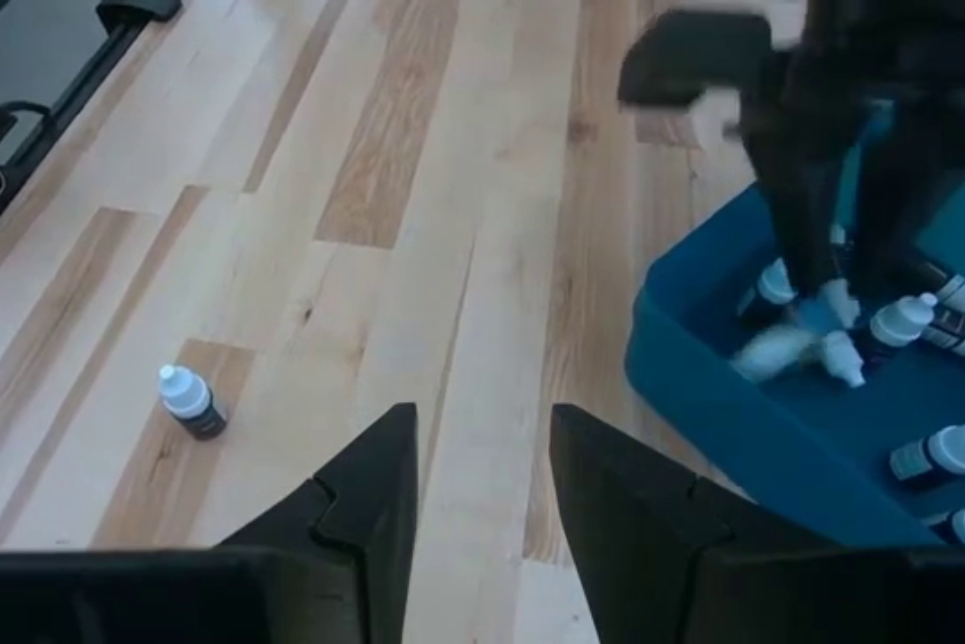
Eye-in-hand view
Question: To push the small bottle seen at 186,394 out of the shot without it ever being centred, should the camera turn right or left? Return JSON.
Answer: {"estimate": "right"}

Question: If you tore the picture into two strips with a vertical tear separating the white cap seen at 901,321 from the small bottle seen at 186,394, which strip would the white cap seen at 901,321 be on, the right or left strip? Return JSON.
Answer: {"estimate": "right"}

